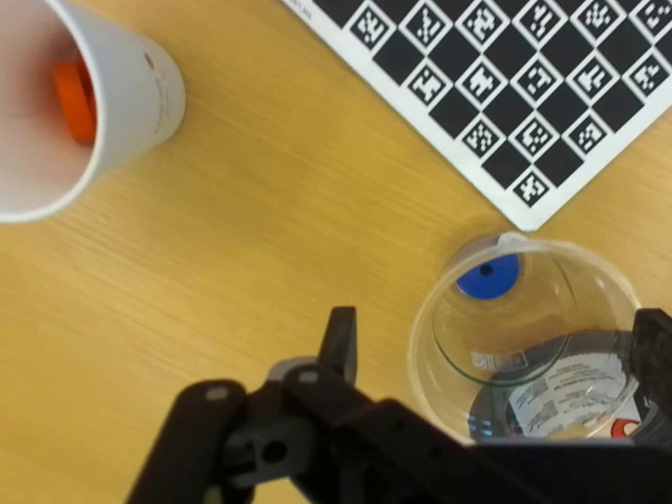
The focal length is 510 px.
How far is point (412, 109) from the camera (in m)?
0.273
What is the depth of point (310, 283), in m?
0.311
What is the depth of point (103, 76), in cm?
17.7
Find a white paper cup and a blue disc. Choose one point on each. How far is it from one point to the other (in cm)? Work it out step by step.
White paper cup: at (131, 99), depth ≈ 20.0 cm
Blue disc: at (493, 284), depth ≈ 30.5 cm
Offset across the image ≈ 17.8 cm
Depth offset = 30.5 - 20.0 = 10.5 cm
Straight-line distance = √(offset across the image² + depth offset²) = √(17.8² + 10.5²) = 20.7 cm
